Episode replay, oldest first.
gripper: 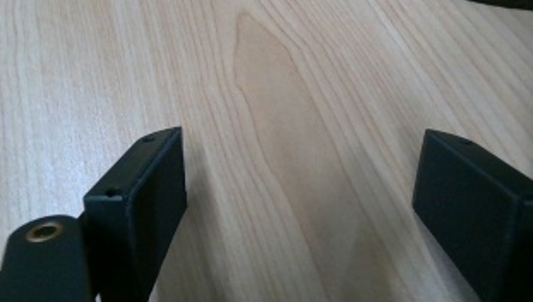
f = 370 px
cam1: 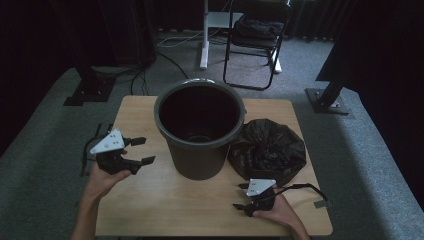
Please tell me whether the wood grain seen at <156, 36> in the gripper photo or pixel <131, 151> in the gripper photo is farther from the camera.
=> The wood grain seen at <156, 36> in the gripper photo sits farther back.
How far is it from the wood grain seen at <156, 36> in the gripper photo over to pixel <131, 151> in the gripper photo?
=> Best guess: 7.1 cm.
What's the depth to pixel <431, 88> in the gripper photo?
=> Looks like 13.2 cm.
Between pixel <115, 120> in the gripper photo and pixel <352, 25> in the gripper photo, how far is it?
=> About 9.4 cm.
